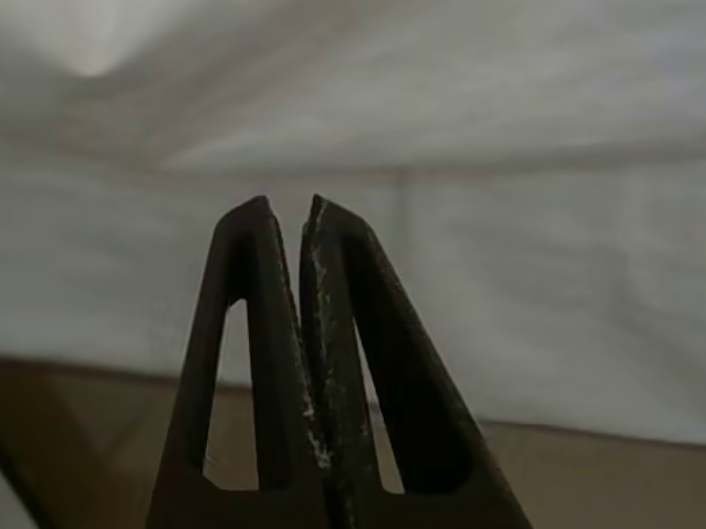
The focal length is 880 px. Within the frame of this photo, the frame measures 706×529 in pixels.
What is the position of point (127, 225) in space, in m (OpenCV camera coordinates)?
(-0.090, -0.015, 0.340)

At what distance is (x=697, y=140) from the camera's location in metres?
0.291

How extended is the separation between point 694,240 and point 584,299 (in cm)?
4.9

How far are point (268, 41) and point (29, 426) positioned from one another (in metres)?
0.645

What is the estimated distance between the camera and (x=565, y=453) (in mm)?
807

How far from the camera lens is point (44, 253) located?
36.5 centimetres

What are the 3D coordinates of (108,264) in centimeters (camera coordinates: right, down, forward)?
(-10.6, 0.0, 36.9)

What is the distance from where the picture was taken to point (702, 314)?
36.0cm

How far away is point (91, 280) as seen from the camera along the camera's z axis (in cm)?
38.3

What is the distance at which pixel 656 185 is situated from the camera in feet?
1.004

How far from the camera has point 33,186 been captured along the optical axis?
0.322 metres

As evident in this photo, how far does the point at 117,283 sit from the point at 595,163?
20.5cm

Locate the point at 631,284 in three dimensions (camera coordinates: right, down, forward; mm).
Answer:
(102, 8, 346)

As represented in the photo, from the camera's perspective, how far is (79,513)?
737mm

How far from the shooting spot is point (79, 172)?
0.307 meters
